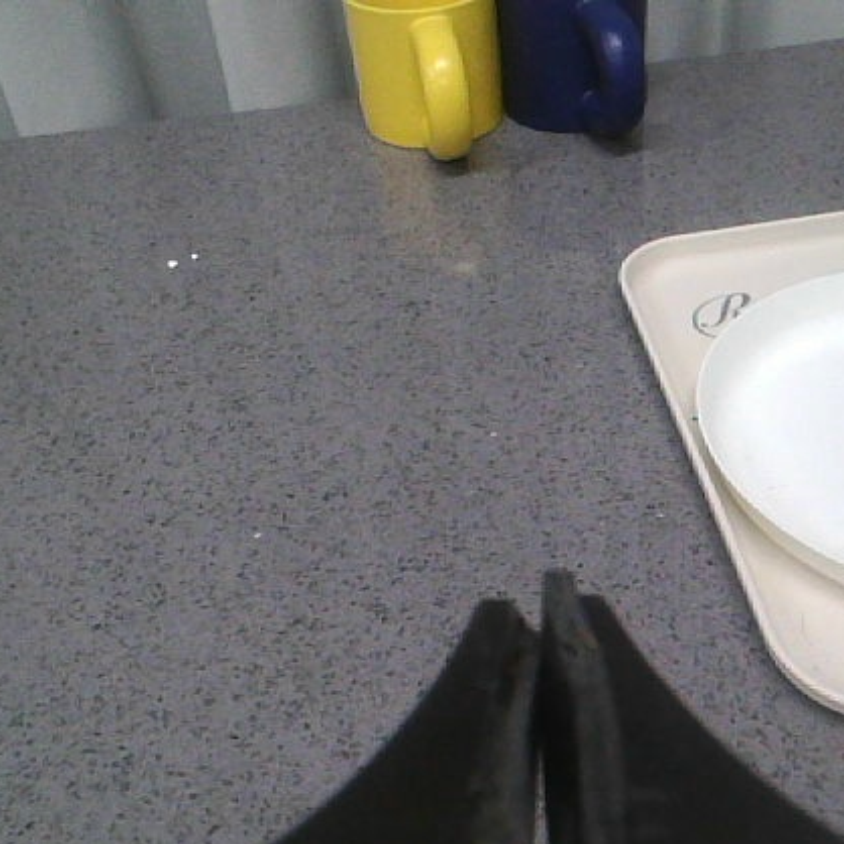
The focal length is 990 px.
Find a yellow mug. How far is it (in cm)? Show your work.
Location: (425, 55)
Edge pixels: (358, 79), (499, 79)
Apparent size = 499 - 358 = 141 px
Physical size: about 8.2 cm
Depth = focal length * physical size / apparent size = 990 * 8.2 / 141 = 57.6 cm
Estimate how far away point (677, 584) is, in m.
0.34
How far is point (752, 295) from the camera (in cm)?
45.7
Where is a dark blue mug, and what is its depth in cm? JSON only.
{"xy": [568, 51], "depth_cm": 55.9}
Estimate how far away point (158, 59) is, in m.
0.64
